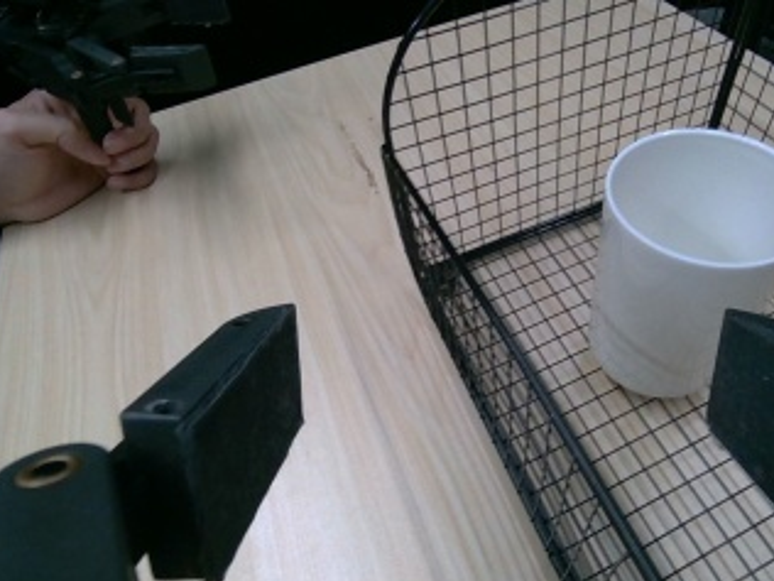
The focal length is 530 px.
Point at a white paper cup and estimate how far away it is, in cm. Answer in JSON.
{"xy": [711, 216], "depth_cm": 23.5}
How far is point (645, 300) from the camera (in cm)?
19.7
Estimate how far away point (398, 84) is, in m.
0.47
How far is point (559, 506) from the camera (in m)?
0.24
